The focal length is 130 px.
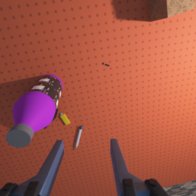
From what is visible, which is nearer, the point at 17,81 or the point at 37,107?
the point at 37,107

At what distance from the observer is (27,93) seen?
0.230 meters

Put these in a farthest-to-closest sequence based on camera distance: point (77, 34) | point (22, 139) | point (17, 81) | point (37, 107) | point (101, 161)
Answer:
point (101, 161)
point (17, 81)
point (77, 34)
point (37, 107)
point (22, 139)

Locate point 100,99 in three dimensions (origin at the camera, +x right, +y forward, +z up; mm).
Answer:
(7, 406, -6)

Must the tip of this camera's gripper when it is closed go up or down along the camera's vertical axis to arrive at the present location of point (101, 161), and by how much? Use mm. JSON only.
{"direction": "down", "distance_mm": 196}

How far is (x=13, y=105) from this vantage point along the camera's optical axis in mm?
375

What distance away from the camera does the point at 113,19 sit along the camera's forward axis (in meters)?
0.323

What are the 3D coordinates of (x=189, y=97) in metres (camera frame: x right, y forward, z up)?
(0.306, 0.446, 0.001)

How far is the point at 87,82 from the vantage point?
0.377 m

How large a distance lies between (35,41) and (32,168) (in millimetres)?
432

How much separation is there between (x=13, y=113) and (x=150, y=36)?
14.13 inches

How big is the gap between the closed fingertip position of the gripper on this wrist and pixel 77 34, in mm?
284

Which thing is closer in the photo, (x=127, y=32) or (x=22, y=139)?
(x=22, y=139)

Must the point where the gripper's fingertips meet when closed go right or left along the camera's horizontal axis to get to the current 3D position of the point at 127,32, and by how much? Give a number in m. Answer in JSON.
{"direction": "right", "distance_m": 0.088}

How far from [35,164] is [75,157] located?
0.469 ft

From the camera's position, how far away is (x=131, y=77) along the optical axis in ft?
1.277

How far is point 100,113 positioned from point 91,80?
0.113 m

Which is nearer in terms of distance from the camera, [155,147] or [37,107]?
[37,107]

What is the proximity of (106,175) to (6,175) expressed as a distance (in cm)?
37.4

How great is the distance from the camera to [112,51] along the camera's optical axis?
0.353 metres

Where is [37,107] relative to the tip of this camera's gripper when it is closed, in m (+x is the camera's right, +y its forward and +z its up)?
(-0.085, 0.075, 0.033)

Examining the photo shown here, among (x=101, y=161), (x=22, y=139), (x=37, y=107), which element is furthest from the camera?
(x=101, y=161)

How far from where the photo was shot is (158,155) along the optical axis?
544 mm

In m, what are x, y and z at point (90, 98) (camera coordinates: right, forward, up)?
(-0.024, 0.399, -0.001)

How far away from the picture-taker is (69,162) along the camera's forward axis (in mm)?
493

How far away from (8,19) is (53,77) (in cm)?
15.6

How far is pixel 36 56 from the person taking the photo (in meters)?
0.333
